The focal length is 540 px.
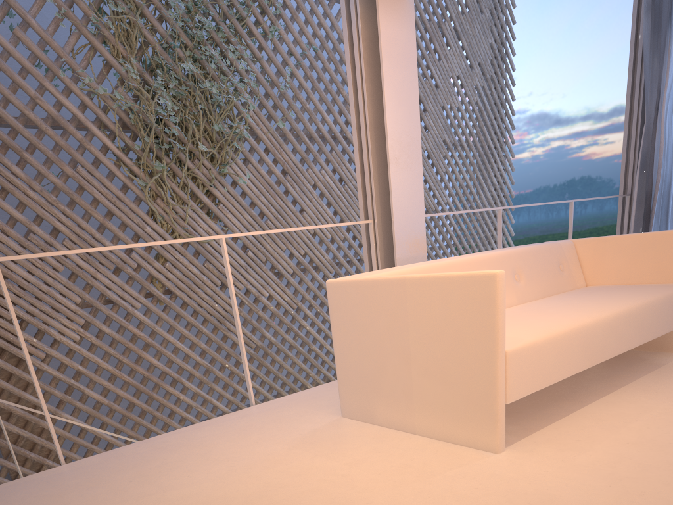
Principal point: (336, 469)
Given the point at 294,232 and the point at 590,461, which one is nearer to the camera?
the point at 590,461

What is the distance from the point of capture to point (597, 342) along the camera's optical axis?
1235 millimetres

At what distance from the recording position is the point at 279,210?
3284mm

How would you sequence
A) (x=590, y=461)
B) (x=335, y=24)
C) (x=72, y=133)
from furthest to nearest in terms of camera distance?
(x=335, y=24), (x=72, y=133), (x=590, y=461)

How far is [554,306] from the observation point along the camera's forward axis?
1369 millimetres

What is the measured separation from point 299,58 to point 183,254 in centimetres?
143

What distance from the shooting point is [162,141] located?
2.72 meters

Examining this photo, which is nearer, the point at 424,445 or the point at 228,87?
the point at 424,445

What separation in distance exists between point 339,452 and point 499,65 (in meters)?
5.03

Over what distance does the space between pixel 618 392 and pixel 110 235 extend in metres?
3.81

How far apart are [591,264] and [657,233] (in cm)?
21

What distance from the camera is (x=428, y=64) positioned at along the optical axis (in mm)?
3988

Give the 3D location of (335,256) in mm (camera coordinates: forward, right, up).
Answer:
(3697, -7, 1462)

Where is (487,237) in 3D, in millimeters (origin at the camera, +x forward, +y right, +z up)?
(4993, 1399, 2150)

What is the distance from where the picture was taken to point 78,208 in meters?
3.77

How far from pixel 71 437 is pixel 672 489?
2.58 metres

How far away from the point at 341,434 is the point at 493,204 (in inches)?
179

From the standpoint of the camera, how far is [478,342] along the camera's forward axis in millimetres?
1033

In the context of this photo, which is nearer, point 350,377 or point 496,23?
point 350,377

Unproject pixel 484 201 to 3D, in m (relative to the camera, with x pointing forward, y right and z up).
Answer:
(4.83, 1.32, 2.40)

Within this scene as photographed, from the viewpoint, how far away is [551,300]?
1.50 m

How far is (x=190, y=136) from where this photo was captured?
2750 millimetres

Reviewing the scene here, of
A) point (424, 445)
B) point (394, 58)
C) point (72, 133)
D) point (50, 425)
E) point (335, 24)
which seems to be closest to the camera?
point (424, 445)
